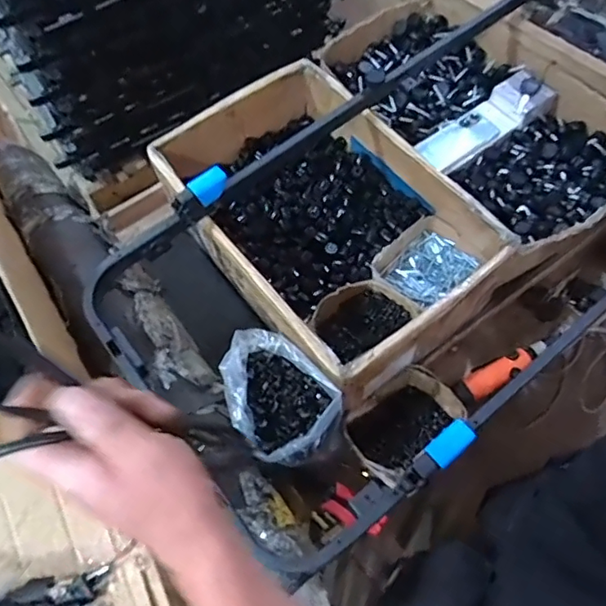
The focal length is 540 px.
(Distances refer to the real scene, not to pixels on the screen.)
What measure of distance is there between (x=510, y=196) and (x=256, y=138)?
1.594 ft

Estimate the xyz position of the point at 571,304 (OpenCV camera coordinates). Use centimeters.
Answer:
(48.6, 0.2, 98.1)

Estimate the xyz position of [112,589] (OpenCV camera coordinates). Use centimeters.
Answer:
(-20.1, 30.2, 57.1)

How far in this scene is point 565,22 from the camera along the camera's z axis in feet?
3.474

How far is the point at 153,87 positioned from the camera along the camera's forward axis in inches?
77.65

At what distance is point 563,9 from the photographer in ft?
3.440

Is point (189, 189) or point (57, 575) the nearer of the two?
point (57, 575)

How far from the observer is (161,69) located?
190.8 centimetres

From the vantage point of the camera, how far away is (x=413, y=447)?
82.6cm

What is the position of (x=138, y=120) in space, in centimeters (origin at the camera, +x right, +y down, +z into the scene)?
(-61.7, -68.5, 203.2)

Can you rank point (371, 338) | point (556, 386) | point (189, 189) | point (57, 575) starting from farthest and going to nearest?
1. point (556, 386)
2. point (371, 338)
3. point (189, 189)
4. point (57, 575)

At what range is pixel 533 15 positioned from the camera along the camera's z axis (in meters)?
1.079

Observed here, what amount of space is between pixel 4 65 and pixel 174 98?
85.3 cm

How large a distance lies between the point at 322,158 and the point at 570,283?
520 mm

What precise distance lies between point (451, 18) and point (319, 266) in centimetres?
64.3

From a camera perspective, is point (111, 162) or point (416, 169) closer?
point (416, 169)

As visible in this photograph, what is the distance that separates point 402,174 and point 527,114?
29.7 cm

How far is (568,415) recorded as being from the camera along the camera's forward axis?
141.8 cm

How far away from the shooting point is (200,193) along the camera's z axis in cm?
77.6

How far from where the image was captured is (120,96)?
1952 millimetres

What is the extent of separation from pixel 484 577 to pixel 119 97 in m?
1.930

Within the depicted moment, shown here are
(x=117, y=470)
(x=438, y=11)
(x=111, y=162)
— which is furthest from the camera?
(x=111, y=162)

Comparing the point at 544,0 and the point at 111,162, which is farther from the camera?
the point at 111,162
